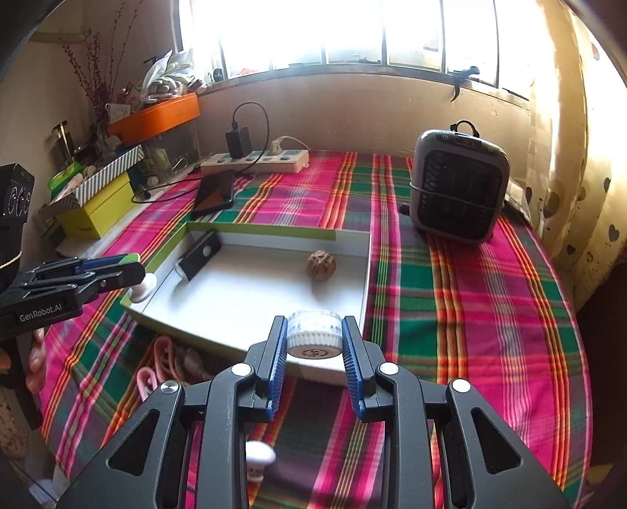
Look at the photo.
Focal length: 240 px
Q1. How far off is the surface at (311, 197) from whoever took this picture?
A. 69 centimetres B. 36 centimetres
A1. B. 36 centimetres

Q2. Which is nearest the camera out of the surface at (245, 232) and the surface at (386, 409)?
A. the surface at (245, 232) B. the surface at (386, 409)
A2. B. the surface at (386, 409)

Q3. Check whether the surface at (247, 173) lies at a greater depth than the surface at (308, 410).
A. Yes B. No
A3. A. Yes

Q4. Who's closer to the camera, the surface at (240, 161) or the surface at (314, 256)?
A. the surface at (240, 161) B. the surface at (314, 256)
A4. B. the surface at (314, 256)

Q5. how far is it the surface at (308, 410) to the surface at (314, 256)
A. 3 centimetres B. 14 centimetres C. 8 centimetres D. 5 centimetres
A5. B. 14 centimetres

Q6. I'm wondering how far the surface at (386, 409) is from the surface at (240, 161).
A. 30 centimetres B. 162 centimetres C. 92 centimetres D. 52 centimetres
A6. D. 52 centimetres

